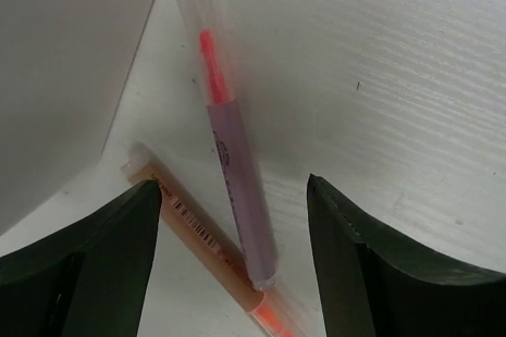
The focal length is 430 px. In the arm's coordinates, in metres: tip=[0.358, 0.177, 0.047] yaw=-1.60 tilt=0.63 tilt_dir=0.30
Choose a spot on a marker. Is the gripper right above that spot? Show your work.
Marker: at (204, 25)
Where the gripper would land: (243, 172)
Error right in the image ≈ -0.015 m
Error up in the image ≈ 0.055 m
Image right, in the arm's axes = (cos(yaw), sin(yaw)) = (cos(-1.60), sin(-1.60)) = (-0.029, -1.000)
Image up, in the arm's axes = (-sin(yaw), cos(yaw)) = (1.000, -0.029)
Move = error right × image right + error up × image up = -0.015 × (-0.029, -1.000) + 0.055 × (1.000, -0.029) = (0.055, 0.013) m
New position = tip + move = (0.358, 0.177) + (0.055, 0.013) = (0.413, 0.190) m
Distance to move = √(0.055² + 0.013²) = 0.057 m
Lined up (within 0.02 m)? 0.057 ≥ 0.02, so no
